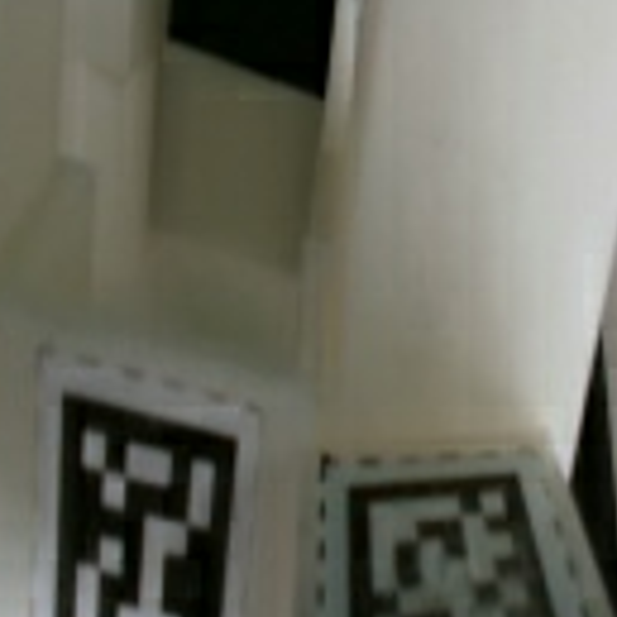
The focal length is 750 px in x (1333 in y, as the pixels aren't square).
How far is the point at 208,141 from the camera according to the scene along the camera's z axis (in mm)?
175

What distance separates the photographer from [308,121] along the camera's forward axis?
0.590 feet

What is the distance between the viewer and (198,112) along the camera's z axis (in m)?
0.177

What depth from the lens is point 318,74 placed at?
0.185 m

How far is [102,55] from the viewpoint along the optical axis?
5.96 inches

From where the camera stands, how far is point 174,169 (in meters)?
0.171
